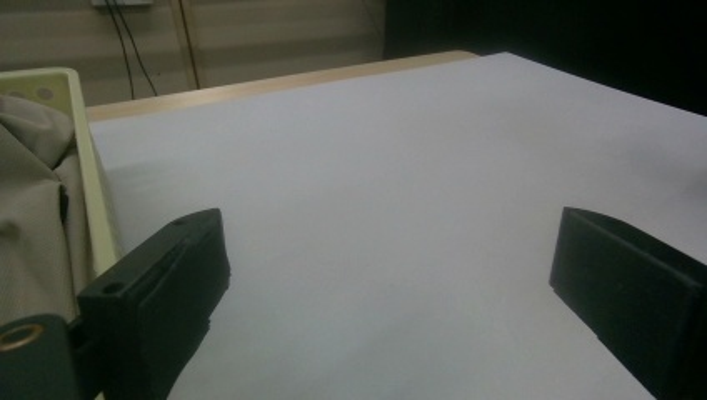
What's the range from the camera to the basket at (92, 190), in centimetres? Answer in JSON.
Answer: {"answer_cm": 14.1}
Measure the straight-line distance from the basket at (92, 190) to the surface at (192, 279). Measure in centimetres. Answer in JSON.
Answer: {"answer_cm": 9.9}
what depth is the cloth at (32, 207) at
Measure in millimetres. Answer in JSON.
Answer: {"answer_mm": 160}
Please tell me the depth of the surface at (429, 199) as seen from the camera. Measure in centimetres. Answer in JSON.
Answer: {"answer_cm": 28.8}
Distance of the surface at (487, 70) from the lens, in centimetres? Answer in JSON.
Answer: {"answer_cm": 55.4}
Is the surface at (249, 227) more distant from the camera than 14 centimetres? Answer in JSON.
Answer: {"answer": true}
